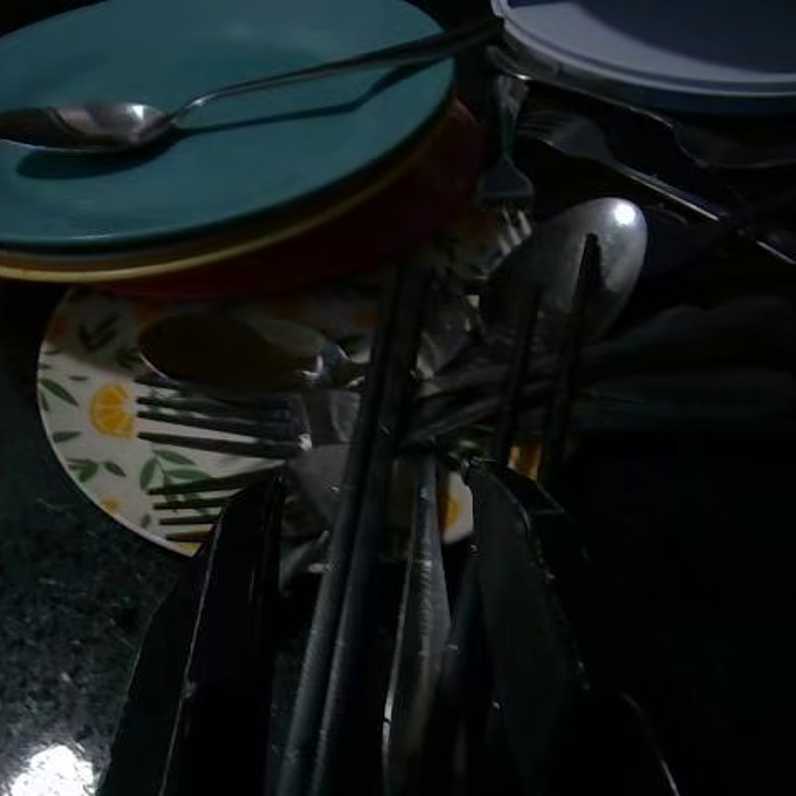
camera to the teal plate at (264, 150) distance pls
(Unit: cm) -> 23.9 cm.
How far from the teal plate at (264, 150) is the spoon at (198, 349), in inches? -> 3.1 in.
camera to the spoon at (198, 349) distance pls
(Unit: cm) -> 21.7 cm.
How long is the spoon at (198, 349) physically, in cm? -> 6.8 cm.
